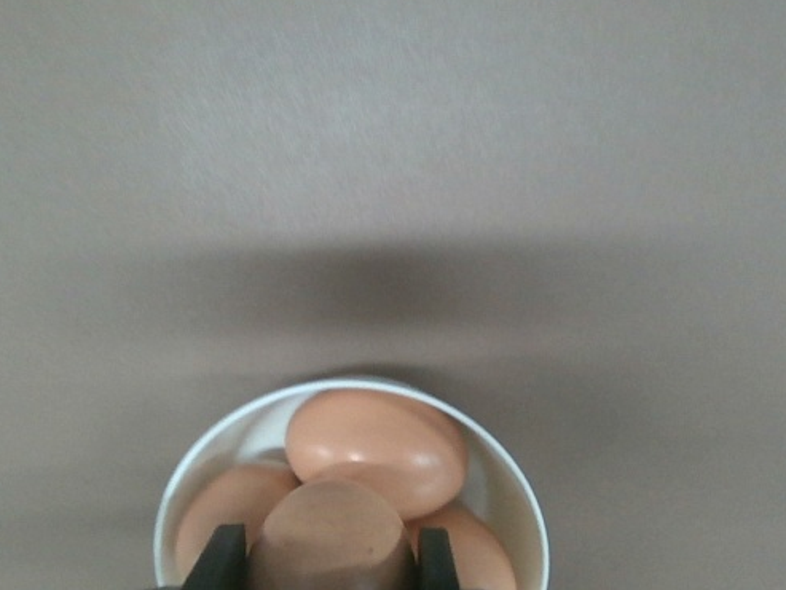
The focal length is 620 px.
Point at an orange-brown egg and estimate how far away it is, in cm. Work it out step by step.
Pixel: (241, 495)
Opposite edges: (177, 566), (280, 462)
Size in pixels = sqrt((280 - 177)**2 + (566 - 462)**2) = 146 px
Physical size ~ 4.3 cm
Depth = focal length * physical size / size in pixels = 620 * 4.3 / 146 = 18.3 cm
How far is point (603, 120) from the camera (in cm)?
19.7
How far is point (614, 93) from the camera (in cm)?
19.5
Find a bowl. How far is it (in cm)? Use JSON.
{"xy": [496, 491], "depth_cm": 20.2}
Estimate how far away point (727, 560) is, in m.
0.231
